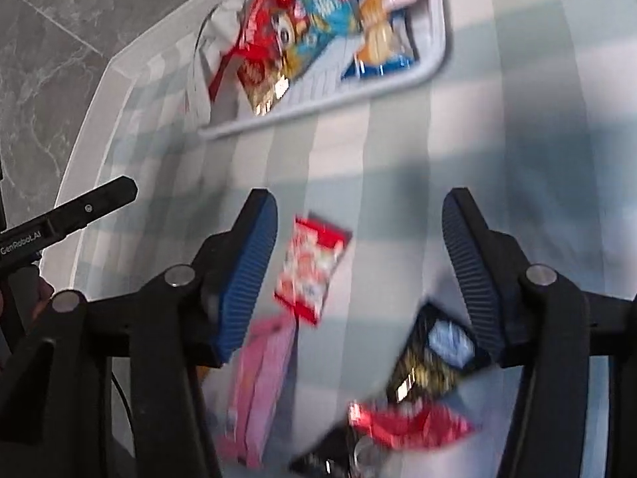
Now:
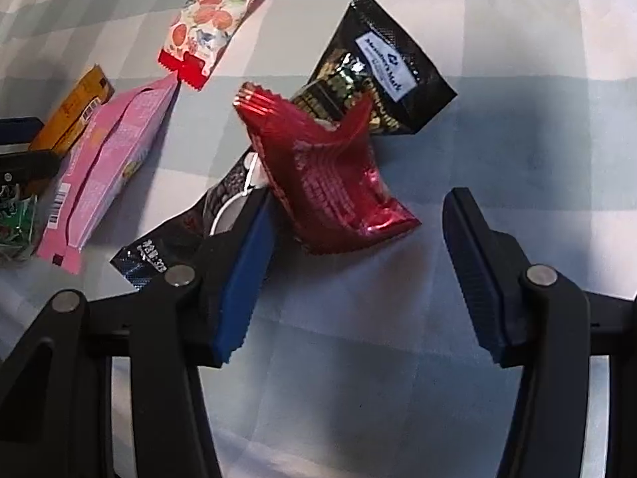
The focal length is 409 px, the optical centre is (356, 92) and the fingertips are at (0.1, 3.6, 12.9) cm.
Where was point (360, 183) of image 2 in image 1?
[440, 419]
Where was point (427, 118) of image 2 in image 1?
[480, 364]
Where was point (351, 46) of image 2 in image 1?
[423, 342]
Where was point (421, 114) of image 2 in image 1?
[475, 363]
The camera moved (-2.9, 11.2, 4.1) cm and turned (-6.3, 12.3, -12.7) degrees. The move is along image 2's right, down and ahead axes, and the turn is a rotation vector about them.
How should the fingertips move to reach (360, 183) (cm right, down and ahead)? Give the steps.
Match in image 1: (440, 419)
Lens distortion: too large to triangulate
Estimated depth ~ 11.9 cm
Right of the camera = (x - centre x) * depth / focal length = (360 - 356) * 11.9 / 409 = 0.1 cm
Down from the camera = (y - centre y) * depth / focal length = (183 - 92) * 11.9 / 409 = 2.6 cm
Offset = (right, down, depth) - fingertips = (0.1, 2.6, 11.9) - (0.1, 3.6, 12.9) = (0.0, -1.0, -1.0) cm
Between the fingers? maybe
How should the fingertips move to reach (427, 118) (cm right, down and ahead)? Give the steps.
Match in image 1: (480, 364)
Lens distortion: too large to triangulate
Estimated depth ~ 14.0 cm
Right of the camera = (x - centre x) * depth / focal length = (427 - 356) * 14.0 / 409 = 2.4 cm
Down from the camera = (y - centre y) * depth / focal length = (118 - 92) * 14.0 / 409 = 0.9 cm
Offset = (right, down, depth) - fingertips = (2.4, 0.9, 14.0) - (0.1, 3.6, 12.9) = (2.3, -2.7, 1.1) cm
Between the fingers? no
